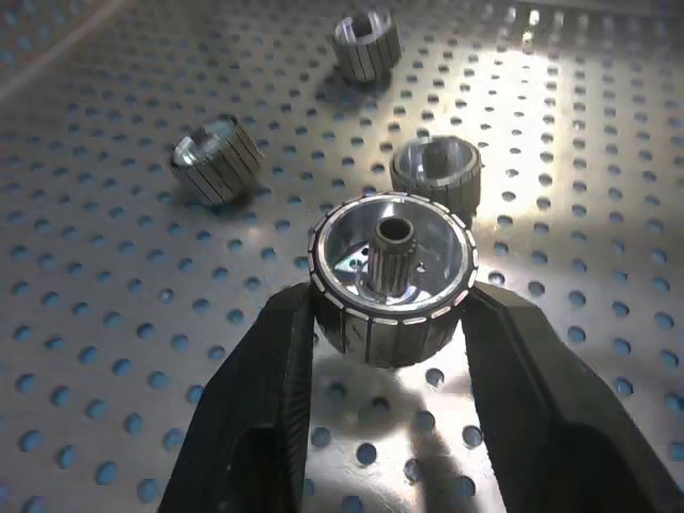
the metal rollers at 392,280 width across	36 mm.
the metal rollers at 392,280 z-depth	96 mm.
